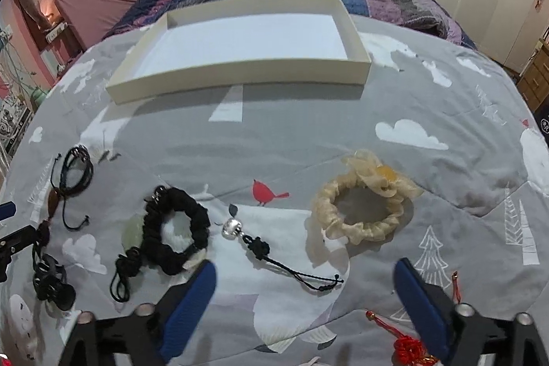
### In the camera's image, would moving the cream scrunchie at x=366, y=173 straight to the left head it toward the black scrunchie at x=166, y=201?
yes

### If the camera photo were rotated 360 degrees, which side of the cream scrunchie at x=366, y=173 would the black scrunchie at x=166, y=201 appear on: left or right?
left

